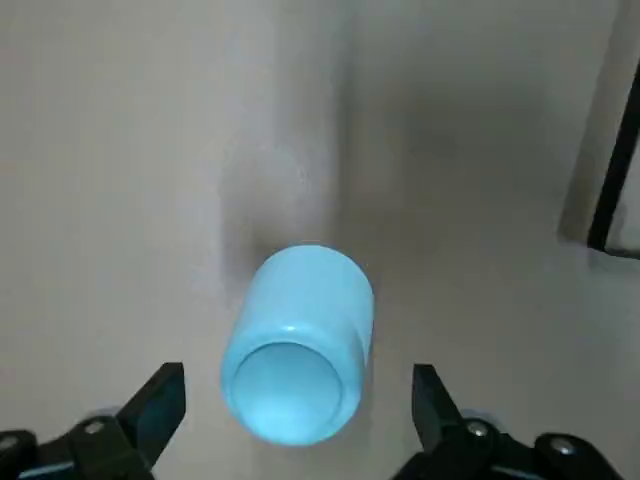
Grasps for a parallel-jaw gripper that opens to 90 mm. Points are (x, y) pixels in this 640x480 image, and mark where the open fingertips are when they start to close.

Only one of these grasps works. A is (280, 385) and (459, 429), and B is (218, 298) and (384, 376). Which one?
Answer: B

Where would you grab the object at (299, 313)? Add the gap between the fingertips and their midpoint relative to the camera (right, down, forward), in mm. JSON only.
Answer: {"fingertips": [[214, 320], [388, 359]], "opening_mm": 79, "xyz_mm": [-9, 42, 172]}

